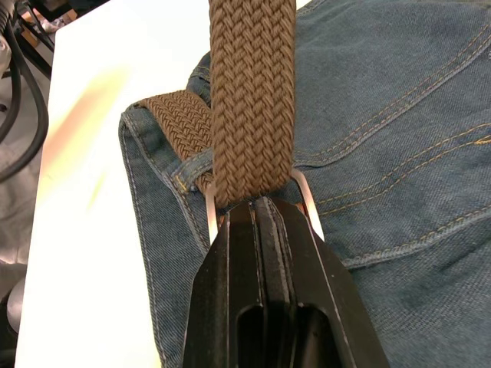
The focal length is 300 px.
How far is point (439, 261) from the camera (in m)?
0.11
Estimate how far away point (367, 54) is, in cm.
20.6
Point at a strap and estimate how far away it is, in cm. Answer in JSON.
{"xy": [253, 31], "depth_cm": 8.2}
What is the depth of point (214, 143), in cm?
8.8
